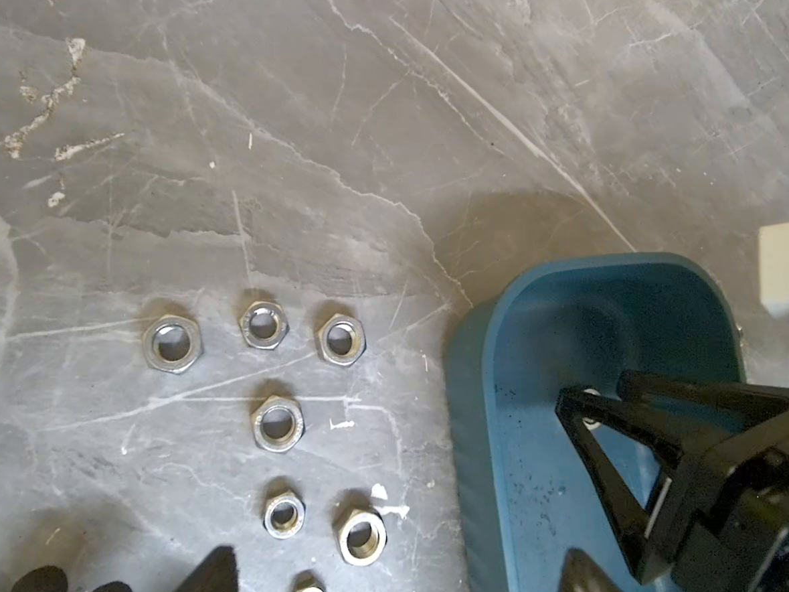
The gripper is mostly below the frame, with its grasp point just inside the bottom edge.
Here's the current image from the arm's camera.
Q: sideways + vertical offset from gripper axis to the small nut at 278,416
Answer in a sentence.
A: The sideways and vertical offset from the gripper's axis to the small nut at 278,416 is 5.6 cm to the left and 5.4 cm down.
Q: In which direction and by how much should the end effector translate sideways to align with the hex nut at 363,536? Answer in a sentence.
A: Compared with the fingertips, the hex nut at 363,536 sits off to the side by 1.4 cm to the left.
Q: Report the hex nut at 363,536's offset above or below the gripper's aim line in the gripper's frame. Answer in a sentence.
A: The up/down offset of the hex nut at 363,536 from the tool axis, in the gripper's own frame, is 11.0 cm down.
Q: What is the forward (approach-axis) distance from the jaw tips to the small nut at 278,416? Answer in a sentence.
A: The forward offset of the small nut at 278,416 from the gripper's fingertips along the gripper's axis is 11.8 cm.
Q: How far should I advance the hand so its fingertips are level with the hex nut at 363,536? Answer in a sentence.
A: In the gripper's forward direction, the gap from the tips to the hex nut at 363,536 measures 9.7 cm.
